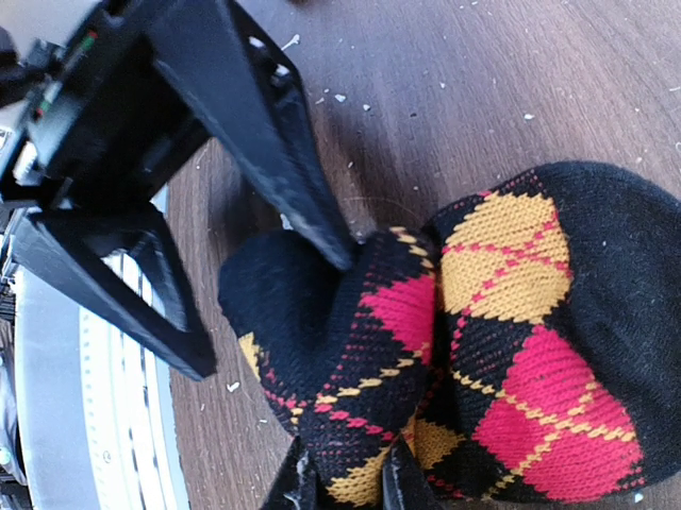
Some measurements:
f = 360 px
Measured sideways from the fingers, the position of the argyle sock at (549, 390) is 1.6 inches right.
